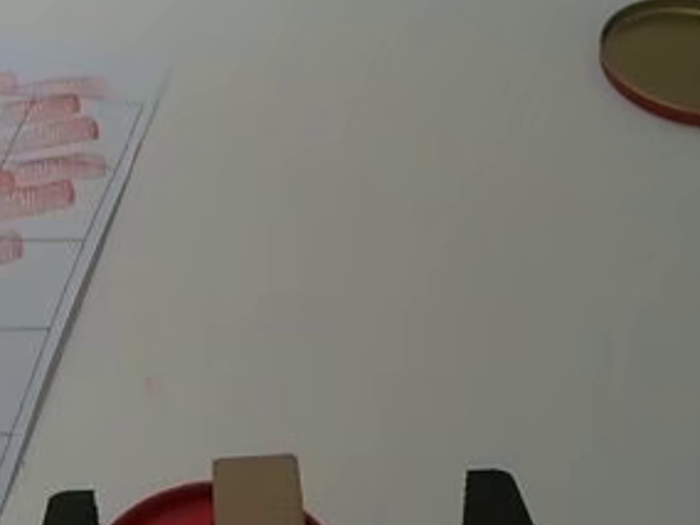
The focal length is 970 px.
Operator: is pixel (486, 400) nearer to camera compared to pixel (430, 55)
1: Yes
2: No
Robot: 1
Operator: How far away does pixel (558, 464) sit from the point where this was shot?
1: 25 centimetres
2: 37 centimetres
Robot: 1
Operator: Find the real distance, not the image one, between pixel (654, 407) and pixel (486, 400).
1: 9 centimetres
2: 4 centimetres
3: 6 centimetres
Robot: 2
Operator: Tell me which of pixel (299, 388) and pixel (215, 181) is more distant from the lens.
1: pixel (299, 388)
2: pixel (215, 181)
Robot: 2
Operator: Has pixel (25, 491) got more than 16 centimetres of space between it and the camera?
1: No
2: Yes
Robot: 2
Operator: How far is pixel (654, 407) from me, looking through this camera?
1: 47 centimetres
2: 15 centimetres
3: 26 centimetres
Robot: 3
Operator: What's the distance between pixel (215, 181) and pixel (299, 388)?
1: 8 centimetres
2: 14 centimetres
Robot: 1
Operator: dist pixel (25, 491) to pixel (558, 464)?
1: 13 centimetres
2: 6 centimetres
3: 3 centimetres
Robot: 1
